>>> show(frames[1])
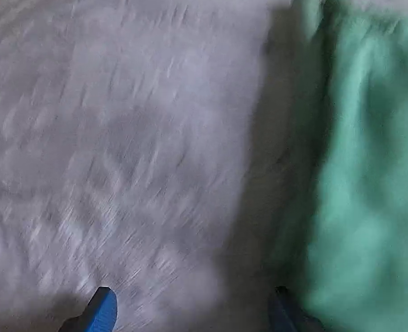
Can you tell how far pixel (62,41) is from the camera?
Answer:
19.4 cm
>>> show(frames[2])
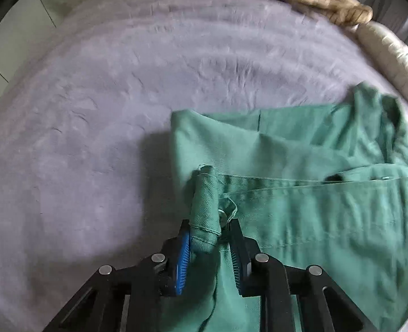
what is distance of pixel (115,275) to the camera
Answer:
6.3 cm
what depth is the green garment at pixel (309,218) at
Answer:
13.7 cm
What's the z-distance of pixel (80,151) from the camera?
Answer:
15.2 cm
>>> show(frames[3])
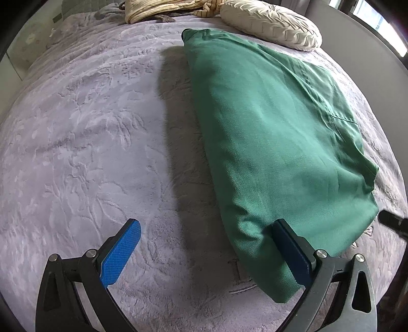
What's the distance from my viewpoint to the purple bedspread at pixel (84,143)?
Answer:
16.9 cm
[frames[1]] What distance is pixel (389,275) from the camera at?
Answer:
9.9 cm
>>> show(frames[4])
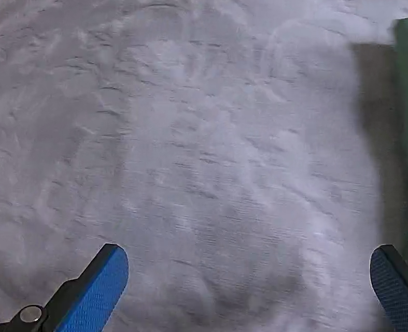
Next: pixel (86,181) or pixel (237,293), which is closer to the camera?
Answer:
Pixel (237,293)
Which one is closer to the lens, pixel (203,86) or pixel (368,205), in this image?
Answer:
Pixel (368,205)
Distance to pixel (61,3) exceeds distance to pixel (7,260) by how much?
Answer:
9.1 cm
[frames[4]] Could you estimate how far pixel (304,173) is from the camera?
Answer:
15.8 cm
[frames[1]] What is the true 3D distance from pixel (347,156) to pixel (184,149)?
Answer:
8.4 cm
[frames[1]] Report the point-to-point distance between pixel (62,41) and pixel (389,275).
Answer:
26.9 cm
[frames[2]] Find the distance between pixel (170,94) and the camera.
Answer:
17.8 cm
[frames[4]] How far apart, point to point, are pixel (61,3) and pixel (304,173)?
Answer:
26.6 cm
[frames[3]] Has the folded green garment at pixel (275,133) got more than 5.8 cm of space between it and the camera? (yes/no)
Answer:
Yes
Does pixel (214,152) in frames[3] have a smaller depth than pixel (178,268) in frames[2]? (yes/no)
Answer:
No
